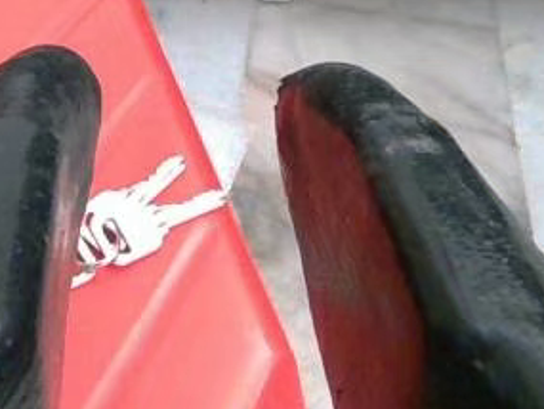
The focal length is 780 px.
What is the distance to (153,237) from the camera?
246 millimetres

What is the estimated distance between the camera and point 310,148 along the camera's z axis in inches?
3.45

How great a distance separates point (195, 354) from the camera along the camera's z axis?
0.228 m

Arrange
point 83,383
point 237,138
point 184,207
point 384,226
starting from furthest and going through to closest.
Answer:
point 237,138
point 184,207
point 83,383
point 384,226

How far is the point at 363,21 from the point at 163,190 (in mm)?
833

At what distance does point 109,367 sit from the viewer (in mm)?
220

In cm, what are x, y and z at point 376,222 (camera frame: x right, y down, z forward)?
(0.9, 0.1, 6.9)

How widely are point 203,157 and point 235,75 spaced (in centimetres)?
67.9

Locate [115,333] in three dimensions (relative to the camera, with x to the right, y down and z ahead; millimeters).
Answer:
(-45, 37, 226)

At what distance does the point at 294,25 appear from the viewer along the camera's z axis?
3.323 feet

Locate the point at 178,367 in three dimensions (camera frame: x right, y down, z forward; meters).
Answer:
(-0.027, 0.045, 0.224)

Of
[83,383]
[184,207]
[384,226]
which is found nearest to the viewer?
[384,226]

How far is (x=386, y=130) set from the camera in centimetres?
7.5

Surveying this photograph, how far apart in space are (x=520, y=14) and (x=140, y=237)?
3.212 feet

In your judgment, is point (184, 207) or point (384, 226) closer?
point (384, 226)

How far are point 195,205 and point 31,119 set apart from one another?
0.186m

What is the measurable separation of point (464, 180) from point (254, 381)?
165mm

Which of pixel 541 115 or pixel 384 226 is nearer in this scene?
pixel 384 226

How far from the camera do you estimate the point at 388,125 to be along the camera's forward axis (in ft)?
0.250

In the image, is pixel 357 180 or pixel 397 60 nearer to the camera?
pixel 357 180

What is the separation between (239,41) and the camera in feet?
3.209

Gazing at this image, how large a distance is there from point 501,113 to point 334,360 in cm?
93.9

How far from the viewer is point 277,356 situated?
0.233 meters
